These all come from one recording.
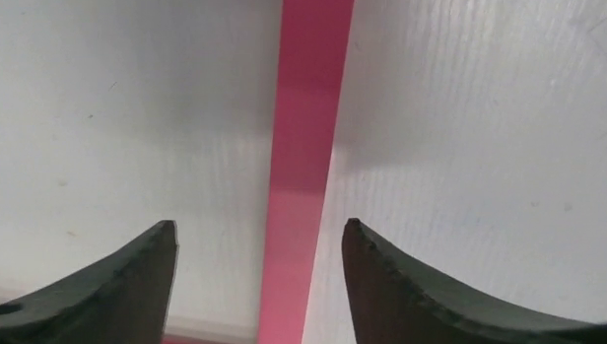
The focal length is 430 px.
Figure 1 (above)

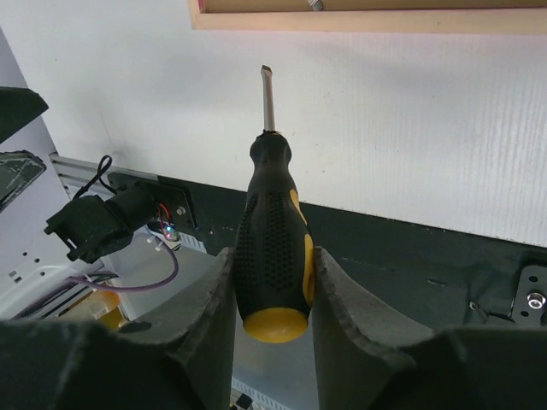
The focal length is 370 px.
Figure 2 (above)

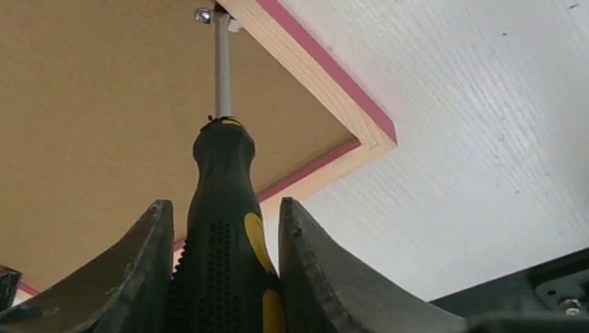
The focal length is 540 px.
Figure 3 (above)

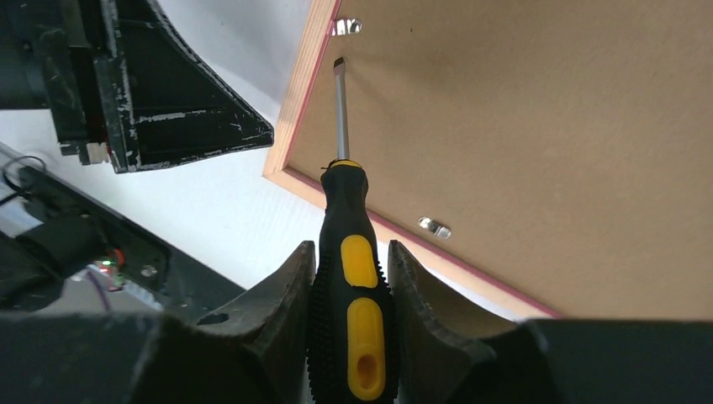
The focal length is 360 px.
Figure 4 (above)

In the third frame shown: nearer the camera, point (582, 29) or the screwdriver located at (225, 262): screwdriver located at (225, 262)
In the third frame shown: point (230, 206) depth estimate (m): 0.129
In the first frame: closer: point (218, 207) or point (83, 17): point (83, 17)
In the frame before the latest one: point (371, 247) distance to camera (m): 0.399
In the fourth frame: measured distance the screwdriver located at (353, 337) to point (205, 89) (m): 0.145
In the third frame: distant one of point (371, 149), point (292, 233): point (371, 149)
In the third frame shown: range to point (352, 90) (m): 0.293
